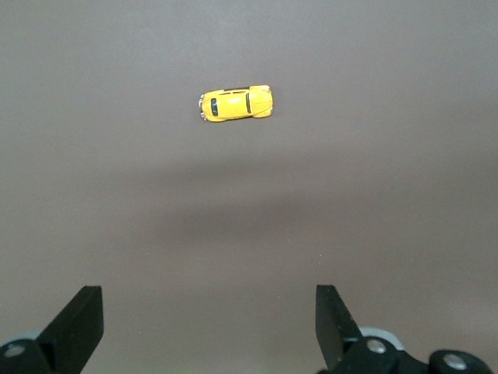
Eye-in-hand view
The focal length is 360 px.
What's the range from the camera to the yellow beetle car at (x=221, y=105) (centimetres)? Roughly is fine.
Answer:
52 centimetres
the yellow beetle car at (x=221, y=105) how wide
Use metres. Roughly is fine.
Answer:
0.04 metres
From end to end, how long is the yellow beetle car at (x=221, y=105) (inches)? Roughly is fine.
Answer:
4 inches
